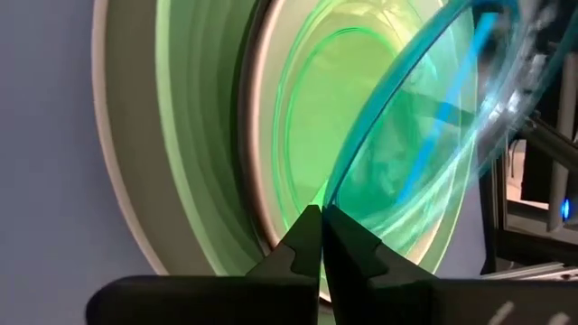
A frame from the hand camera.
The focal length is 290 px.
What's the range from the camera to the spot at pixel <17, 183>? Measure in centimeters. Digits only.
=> 8.3
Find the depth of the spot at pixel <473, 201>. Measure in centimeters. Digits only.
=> 38.3
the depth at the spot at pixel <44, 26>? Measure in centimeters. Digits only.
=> 8.4
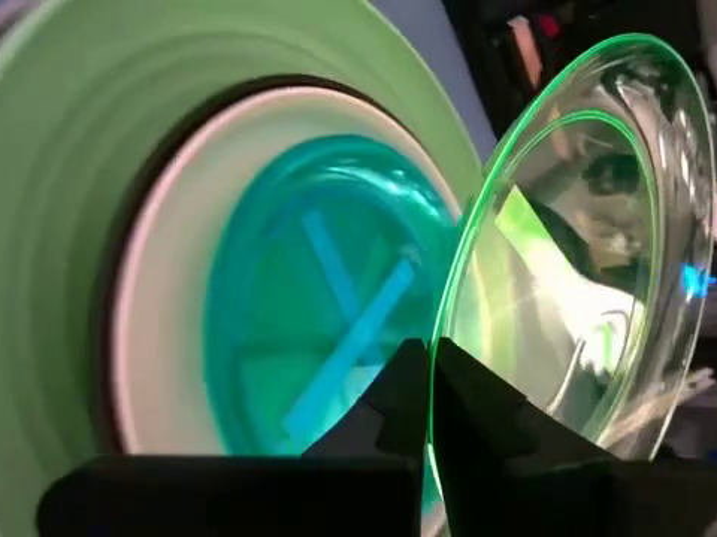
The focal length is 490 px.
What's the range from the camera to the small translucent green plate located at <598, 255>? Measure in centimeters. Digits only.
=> 16.7
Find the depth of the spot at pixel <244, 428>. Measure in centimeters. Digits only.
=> 15.3
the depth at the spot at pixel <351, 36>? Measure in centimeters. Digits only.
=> 20.7
